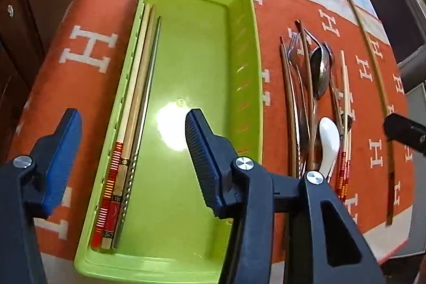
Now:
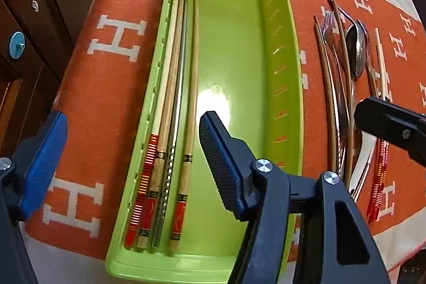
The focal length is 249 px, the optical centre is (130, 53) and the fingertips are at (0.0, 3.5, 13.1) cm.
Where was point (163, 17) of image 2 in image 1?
[134, 31]
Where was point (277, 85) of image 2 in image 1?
[239, 101]
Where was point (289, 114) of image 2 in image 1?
[250, 128]
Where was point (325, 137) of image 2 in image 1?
[285, 151]
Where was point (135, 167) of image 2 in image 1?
[102, 172]
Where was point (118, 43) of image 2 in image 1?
[89, 54]
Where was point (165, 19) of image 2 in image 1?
[135, 34]
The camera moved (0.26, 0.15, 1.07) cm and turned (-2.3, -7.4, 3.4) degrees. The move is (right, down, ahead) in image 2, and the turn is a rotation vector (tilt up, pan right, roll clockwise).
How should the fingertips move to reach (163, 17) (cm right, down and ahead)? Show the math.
Same point in image 1: (134, 31)
Lens distortion: small
With the camera's turn undone = (134, 31) rotated by (2.3, 7.4, -3.4) degrees = (165, 19)
Parallax in x = 165 - 163 = 2 px, too small to triangulate
Depth by eye ~ 18.3 cm
Right of the camera = (x - centre x) * depth / focal length = (163 - 130) * 18.3 / 249 = 2.4 cm
Down from the camera = (y - centre y) * depth / focal length = (17 - 53) * 18.3 / 249 = -2.6 cm
Offset = (right, down, depth) - fingertips = (2.4, -2.6, 18.3) - (0.0, 3.5, 13.1) = (2.4, -6.1, 5.2) cm
Between the fingers? no
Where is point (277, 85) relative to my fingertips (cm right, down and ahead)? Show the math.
Same point in image 1: (239, 101)
Lens distortion: too large to triangulate
Depth by eye ~ 18.6 cm
Right of the camera ~ 12.6 cm
Down from the camera ~ 2.8 cm
Offset = (right, down, depth) - fingertips = (12.6, 2.8, 18.6) - (0.0, 3.5, 13.1) = (12.6, -0.7, 5.5) cm
Between the fingers? no
